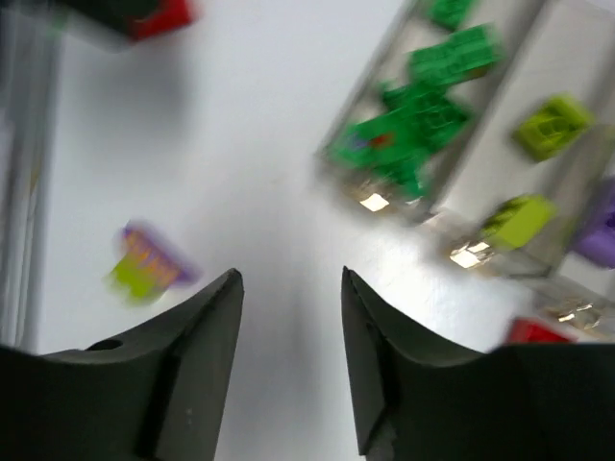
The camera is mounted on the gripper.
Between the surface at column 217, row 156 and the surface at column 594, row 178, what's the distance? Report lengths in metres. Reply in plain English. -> Roughly 0.296 m.
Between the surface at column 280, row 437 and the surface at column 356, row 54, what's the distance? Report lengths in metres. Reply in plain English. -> Roughly 0.313 m.
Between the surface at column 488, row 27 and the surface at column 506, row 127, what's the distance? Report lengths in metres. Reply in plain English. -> Roughly 0.076 m.
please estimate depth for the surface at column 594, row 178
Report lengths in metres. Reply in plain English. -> Estimated at 0.285 m.
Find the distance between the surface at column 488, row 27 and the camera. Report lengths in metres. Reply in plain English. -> Depth: 0.283 m.
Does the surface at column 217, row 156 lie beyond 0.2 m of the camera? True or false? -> True.
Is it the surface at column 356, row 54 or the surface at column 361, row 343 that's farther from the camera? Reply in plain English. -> The surface at column 356, row 54, I'd say.
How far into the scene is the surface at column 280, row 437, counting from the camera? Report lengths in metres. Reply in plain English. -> Estimated at 0.286 m.
